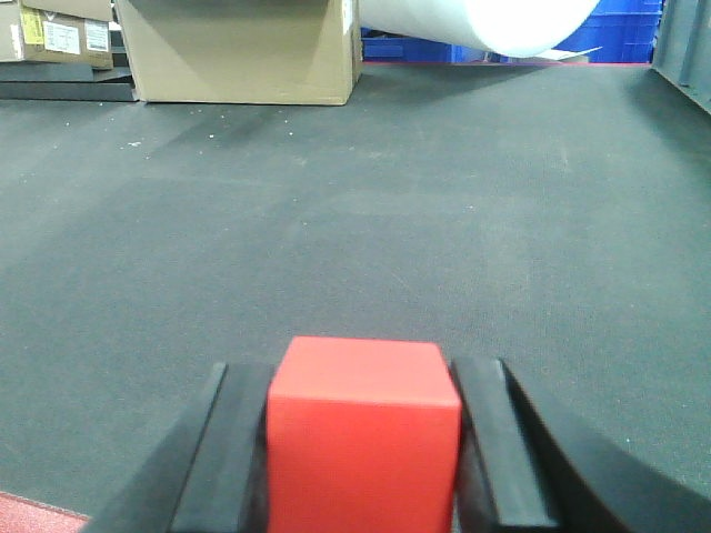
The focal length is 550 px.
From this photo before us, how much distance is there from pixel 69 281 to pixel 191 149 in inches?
15.59

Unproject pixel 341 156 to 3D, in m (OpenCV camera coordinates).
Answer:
(-0.022, -0.149, 0.887)

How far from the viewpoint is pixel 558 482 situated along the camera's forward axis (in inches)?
3.09

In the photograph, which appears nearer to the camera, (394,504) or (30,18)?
(394,504)

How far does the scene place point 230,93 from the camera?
3.703 ft

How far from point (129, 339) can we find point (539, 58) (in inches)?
47.35

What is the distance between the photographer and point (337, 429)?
0.307 ft

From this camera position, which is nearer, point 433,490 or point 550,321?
point 433,490

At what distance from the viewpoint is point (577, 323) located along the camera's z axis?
1.659ft

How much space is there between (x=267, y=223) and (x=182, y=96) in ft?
1.918

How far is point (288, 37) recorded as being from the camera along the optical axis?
105.8 centimetres

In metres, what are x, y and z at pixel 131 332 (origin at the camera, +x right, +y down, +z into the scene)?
(-0.214, 0.082, 0.527)

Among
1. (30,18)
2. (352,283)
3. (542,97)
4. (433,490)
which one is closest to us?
(433,490)

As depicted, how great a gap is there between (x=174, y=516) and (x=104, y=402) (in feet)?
1.409

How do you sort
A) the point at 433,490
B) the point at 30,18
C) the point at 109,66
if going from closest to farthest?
the point at 433,490 → the point at 30,18 → the point at 109,66

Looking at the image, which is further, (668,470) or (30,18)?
(30,18)

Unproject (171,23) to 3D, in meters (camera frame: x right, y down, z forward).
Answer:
(-0.358, -0.437, 1.076)

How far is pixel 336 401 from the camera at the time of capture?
0.304 feet

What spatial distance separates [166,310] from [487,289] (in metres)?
0.325

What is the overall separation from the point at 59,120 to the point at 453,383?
1214 mm

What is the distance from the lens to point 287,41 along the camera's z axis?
3.486ft

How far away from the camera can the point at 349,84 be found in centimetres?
113.0

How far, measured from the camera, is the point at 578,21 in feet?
4.064
